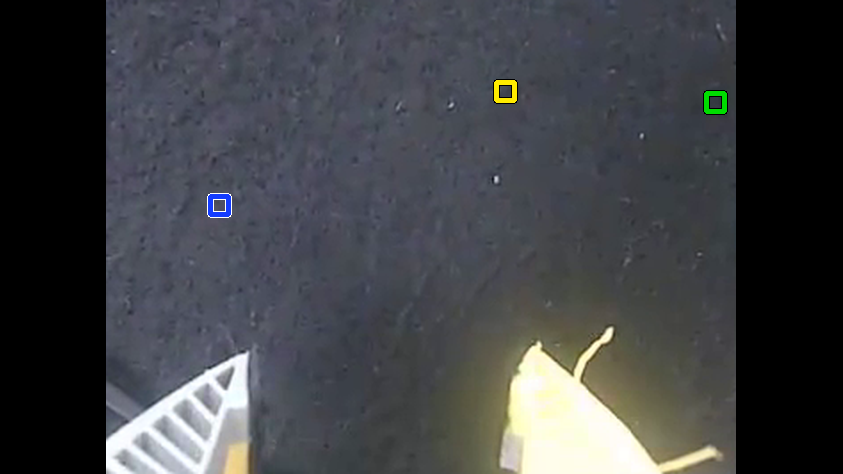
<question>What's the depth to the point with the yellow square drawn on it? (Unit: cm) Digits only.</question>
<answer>17.1</answer>
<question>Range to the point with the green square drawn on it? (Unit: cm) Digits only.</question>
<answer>18.2</answer>
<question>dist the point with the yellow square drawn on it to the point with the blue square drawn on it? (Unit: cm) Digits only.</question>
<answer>6.3</answer>
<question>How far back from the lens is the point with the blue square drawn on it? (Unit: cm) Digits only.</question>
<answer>15.6</answer>
